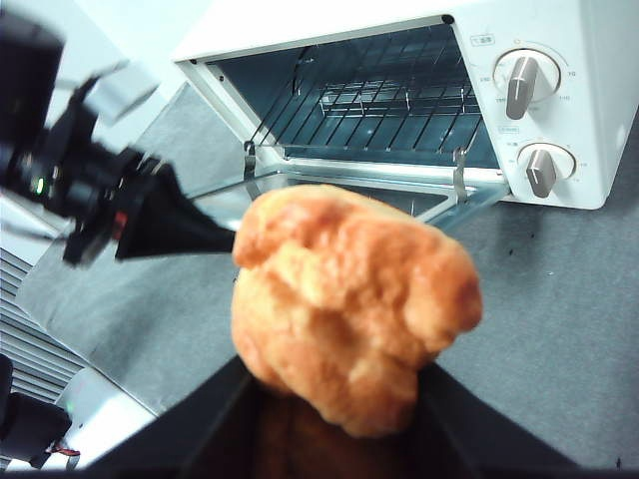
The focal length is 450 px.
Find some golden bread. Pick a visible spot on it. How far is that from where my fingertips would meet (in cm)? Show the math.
Where the fingertips would meet: pixel (331, 346), depth ~ 12.3 cm
Golden bread: pixel (349, 293), depth ~ 7.9 cm
Ahead = object depth - fingertip depth = 7.9 - 12.3 = -4.4 cm
Right of the fingertips ~ 0.3 cm
Down from the fingertips ~ -2.0 cm
Distance = sqrt(ahead**2 + right**2 + down**2) = sqrt((-4.4)**2 + 0.3**2 + (-2.0)**2) = 4.8 cm
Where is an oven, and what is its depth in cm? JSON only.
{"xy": [599, 120], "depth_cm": 27.0}
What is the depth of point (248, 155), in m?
0.54
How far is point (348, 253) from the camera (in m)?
0.08
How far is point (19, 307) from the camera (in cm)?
74.1
